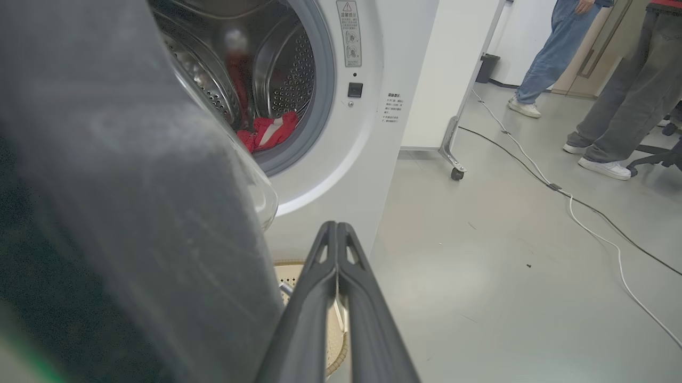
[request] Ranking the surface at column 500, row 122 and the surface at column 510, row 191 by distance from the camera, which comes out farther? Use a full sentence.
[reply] Between the surface at column 510, row 191 and the surface at column 500, row 122, the one that lies farther from the camera is the surface at column 500, row 122.
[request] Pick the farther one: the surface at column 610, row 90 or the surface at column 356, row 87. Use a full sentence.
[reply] Given the surface at column 610, row 90 and the surface at column 356, row 87, the farther one from the lens is the surface at column 610, row 90.
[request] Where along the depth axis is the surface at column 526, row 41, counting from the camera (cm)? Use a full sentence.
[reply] Relative to the camera, the surface at column 526, row 41 sits at a depth of 240.1 cm.
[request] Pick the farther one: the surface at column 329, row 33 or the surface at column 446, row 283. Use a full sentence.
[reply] Between the surface at column 329, row 33 and the surface at column 446, row 283, the more distant from the lens is the surface at column 446, row 283.
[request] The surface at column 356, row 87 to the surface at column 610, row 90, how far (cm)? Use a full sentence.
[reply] The real-world distance between the surface at column 356, row 87 and the surface at column 610, row 90 is approximately 186.4 cm.
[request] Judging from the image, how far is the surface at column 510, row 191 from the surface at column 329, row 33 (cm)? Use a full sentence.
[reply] The direct distance between the surface at column 510, row 191 and the surface at column 329, row 33 works out to 106.4 cm.
